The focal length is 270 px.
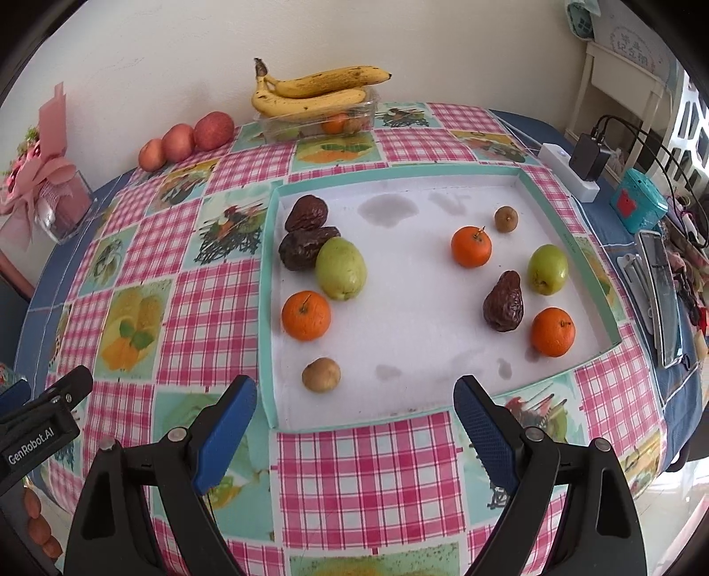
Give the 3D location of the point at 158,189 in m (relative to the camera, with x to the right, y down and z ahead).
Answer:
(-0.322, -0.190, 0.335)

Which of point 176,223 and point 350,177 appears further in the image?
point 176,223

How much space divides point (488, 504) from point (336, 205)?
11.59 inches

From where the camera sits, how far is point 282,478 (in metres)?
0.15

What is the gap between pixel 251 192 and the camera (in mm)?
294

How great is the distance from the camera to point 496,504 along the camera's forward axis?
0.13 metres

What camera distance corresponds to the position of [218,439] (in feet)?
0.23

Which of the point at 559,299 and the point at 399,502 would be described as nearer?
the point at 399,502

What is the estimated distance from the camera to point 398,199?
26.4 cm

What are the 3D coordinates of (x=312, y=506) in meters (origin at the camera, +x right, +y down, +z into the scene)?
(-0.027, 0.132, 0.141)

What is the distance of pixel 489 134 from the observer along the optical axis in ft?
1.14

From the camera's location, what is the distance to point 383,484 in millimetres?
147

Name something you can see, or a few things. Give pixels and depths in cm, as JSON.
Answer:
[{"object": "shallow teal-rimmed white tray", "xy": [270, 284], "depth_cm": 20.9}, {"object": "power strip", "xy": [570, 171], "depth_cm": 26.3}]

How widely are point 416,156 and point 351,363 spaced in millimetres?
263

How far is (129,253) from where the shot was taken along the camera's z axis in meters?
0.28

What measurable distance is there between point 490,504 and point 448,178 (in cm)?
30.4

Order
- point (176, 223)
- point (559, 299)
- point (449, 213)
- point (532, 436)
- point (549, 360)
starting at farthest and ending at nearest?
1. point (176, 223)
2. point (449, 213)
3. point (559, 299)
4. point (549, 360)
5. point (532, 436)

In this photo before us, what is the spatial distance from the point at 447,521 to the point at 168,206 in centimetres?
47.1
